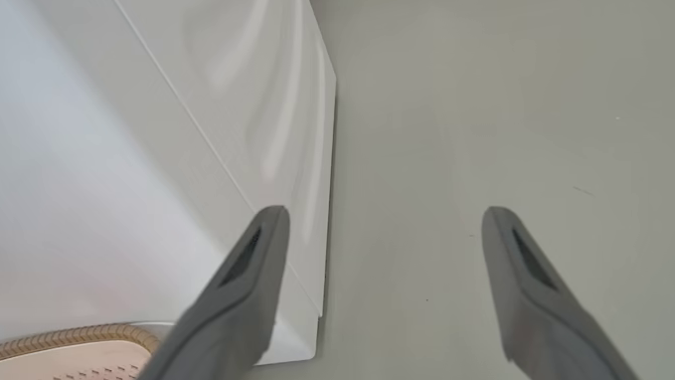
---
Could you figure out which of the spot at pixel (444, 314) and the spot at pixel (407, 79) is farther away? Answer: Probably the spot at pixel (407, 79).
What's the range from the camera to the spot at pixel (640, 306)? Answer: The camera is 40.6 centimetres from the spot at pixel (640, 306).
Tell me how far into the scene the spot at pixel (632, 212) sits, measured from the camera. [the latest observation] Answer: Maybe 45.9 centimetres.
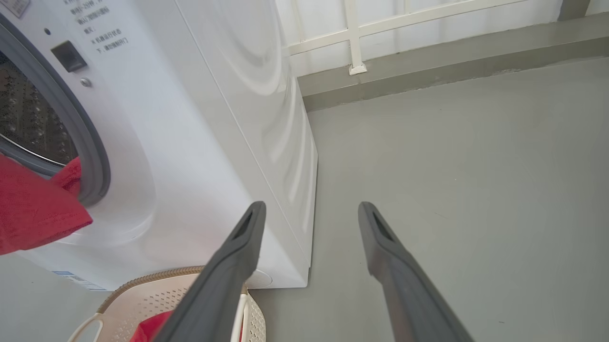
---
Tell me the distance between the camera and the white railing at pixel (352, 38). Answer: The white railing at pixel (352, 38) sits about 88.9 centimetres away.
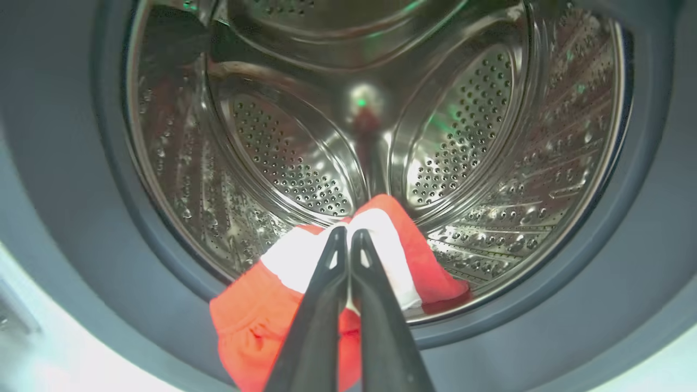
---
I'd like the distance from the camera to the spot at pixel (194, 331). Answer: Around 17.6 centimetres.
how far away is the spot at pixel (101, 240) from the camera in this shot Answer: Maybe 14.4 centimetres.
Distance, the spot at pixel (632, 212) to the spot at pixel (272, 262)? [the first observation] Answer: Somewhere around 46.9 centimetres.
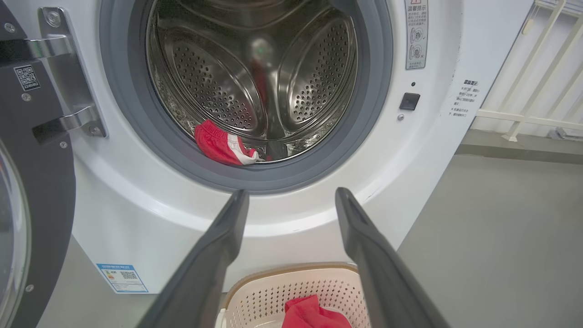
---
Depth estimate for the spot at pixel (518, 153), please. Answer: It's 114.4 centimetres away.
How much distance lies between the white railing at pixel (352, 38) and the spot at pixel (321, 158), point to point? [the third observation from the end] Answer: It's about 50.9 centimetres.
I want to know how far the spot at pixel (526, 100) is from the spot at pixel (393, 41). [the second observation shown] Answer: It's about 55.8 centimetres.
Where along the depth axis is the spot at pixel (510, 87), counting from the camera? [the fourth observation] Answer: 110.8 centimetres, roughly.
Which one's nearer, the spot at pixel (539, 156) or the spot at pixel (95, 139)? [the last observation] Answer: Closer: the spot at pixel (95, 139)
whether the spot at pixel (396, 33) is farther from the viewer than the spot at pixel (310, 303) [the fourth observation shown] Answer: no
